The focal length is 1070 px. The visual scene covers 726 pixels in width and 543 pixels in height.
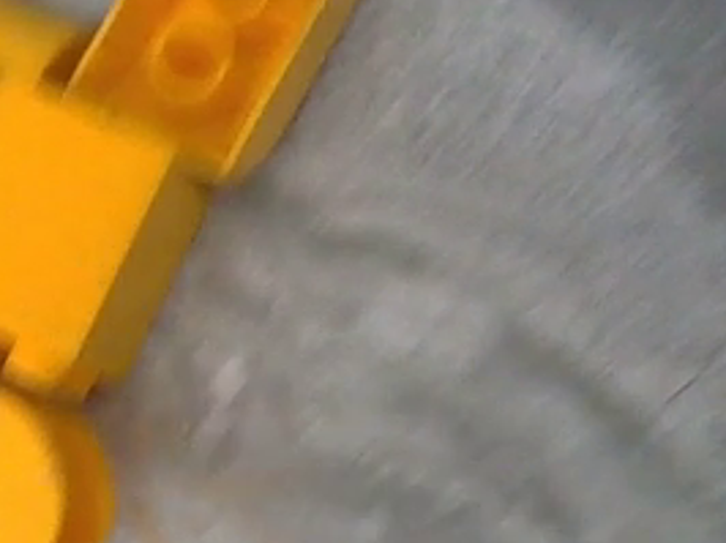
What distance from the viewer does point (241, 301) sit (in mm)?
192

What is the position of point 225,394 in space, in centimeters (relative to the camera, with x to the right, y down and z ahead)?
(-2.5, 2.2, 18.8)

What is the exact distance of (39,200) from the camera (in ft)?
0.538

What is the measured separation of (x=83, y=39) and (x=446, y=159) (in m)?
0.069

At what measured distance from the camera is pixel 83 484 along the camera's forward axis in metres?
0.168

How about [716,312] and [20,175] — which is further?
[716,312]

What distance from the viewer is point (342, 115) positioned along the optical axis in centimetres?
19.8

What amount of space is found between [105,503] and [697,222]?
115mm

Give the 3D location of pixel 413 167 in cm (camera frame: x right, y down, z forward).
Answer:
(0.9, -1.8, 19.6)

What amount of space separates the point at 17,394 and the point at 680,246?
0.380 ft

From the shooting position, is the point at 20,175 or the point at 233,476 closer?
the point at 20,175

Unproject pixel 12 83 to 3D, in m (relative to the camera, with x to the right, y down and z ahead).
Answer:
(-0.056, -0.030, 0.168)

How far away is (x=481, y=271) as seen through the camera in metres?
0.192

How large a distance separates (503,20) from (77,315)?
0.315 ft

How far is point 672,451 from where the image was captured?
18.5 cm

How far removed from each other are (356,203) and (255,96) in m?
0.029

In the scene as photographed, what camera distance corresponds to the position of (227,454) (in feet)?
0.611

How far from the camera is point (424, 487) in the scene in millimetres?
184

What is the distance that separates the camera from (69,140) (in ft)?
0.544

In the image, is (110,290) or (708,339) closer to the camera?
(110,290)

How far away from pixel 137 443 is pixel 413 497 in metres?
0.050
